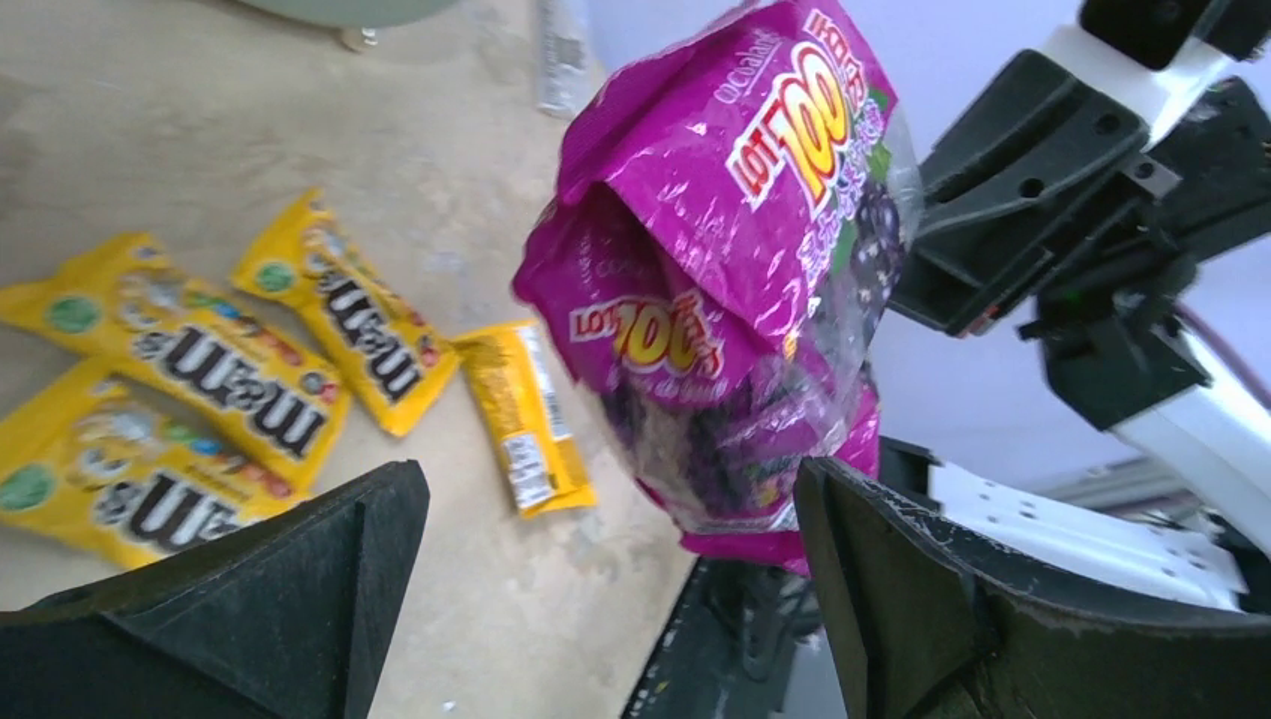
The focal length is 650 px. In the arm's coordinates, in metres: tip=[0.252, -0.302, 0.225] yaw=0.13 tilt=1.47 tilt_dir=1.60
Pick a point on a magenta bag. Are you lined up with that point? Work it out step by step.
Magenta bag: pixel (717, 243)
Going straight down, the gripper lands at: (272, 622)
Error right in the image ~ -0.015 m (as if seen from straight overhead; perspective puts the point's pixel right of the landing spot)
Error up in the image ~ 0.031 m
Image right, in the arm's axes = (cos(yaw), sin(yaw)) = (cos(0.13), sin(0.13)) = (0.992, 0.130)
Image up, in the arm's axes = (-sin(yaw), cos(yaw)) = (-0.130, 0.992)
Move = error right * image right + error up * image up = -0.015 * (0.992, 0.130) + 0.031 * (-0.130, 0.992) = (-0.019, 0.029) m
Goal = tip + move = (0.252, -0.302) + (-0.019, 0.029) = (0.233, -0.273) m
Length of the move = sqrt((-0.019)**2 + 0.029**2) = 0.035 m
Lined up (within 0.02 m)? 0.035 >= 0.02, so no
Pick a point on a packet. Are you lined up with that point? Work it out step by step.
Packet: pixel (306, 270)
Going straight down, the gripper lands at: (272, 622)
Error right in the image ~ -0.046 m (as if seen from straight overhead; perspective puts the point's pixel right of the landing spot)
Error up in the image ~ 0.145 m
Image right, in the arm's axes = (cos(yaw), sin(yaw)) = (cos(0.13), sin(0.13)) = (0.992, 0.130)
Image up, in the arm's axes = (-sin(yaw), cos(yaw)) = (-0.130, 0.992)
Move = error right * image right + error up * image up = -0.046 * (0.992, 0.130) + 0.145 * (-0.130, 0.992) = (-0.064, 0.138) m
Goal = tip + move = (0.252, -0.302) + (-0.064, 0.138) = (0.188, -0.164) m
Length of the move = sqrt((-0.064)**2 + 0.138**2) = 0.152 m
Lined up (within 0.02 m)? 0.152 >= 0.02, so no
